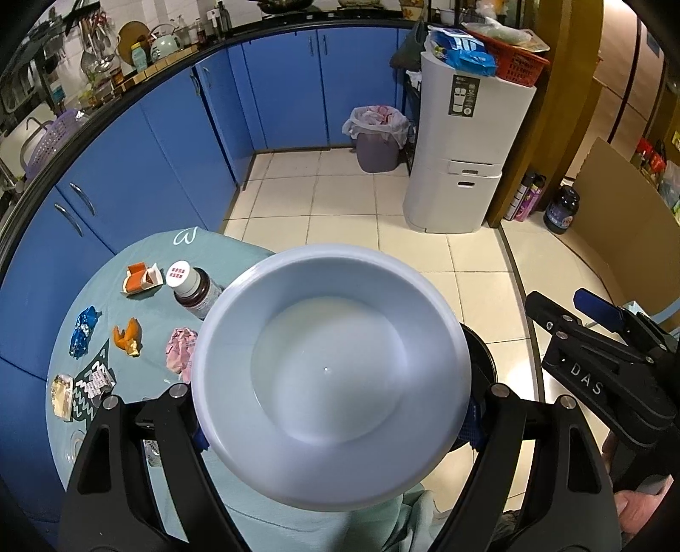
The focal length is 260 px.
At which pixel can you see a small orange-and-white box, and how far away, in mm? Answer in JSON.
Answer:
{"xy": [142, 278], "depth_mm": 269}

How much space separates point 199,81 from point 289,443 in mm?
1183

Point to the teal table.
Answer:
[106, 297]

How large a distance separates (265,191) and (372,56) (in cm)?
88.4

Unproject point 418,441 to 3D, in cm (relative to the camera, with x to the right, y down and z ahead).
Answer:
(3.0, 6.3, 8.0)

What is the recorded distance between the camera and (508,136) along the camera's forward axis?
2.099 feet

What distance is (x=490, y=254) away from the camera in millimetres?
995

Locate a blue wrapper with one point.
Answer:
(83, 335)

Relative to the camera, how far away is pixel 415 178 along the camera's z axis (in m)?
0.94

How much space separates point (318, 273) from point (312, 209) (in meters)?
1.13

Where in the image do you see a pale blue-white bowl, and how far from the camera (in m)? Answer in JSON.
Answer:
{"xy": [332, 374], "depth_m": 0.106}

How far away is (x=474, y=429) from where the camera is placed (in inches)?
2.62

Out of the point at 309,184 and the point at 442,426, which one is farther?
the point at 309,184

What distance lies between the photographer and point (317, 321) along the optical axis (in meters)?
0.11

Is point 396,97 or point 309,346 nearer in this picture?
point 309,346

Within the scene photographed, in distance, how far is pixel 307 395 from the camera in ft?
0.34

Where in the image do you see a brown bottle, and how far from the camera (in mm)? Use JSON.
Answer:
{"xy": [196, 284], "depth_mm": 230}

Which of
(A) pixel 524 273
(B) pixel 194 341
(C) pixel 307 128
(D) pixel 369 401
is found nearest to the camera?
(D) pixel 369 401

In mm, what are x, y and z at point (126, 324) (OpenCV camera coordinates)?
(-290, 70, 267)

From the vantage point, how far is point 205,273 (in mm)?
244

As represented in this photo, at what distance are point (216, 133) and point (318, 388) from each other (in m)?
1.23

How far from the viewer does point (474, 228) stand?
3.415 ft

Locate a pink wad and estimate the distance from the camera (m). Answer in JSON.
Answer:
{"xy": [181, 352], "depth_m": 0.227}
